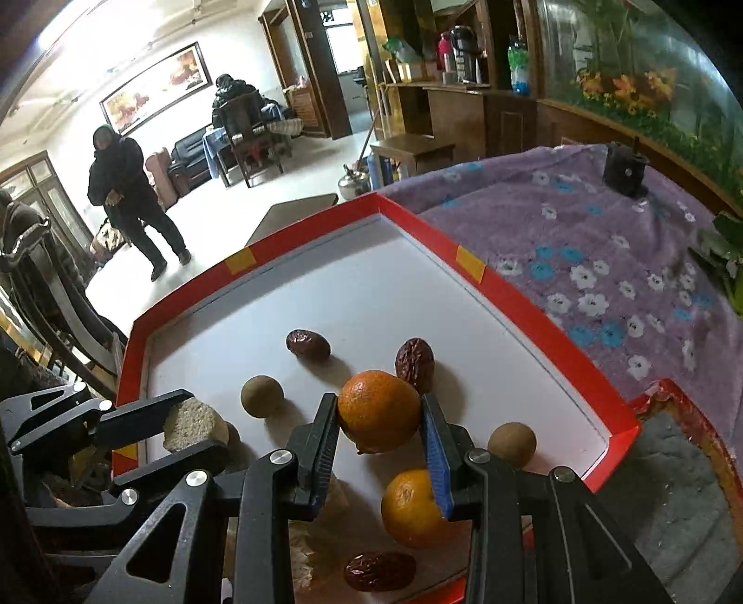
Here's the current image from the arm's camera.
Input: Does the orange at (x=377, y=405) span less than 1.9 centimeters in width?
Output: Nope.
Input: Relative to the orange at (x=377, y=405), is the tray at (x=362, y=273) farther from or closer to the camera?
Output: Farther.
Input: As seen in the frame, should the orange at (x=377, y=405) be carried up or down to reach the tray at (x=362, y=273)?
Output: Up.
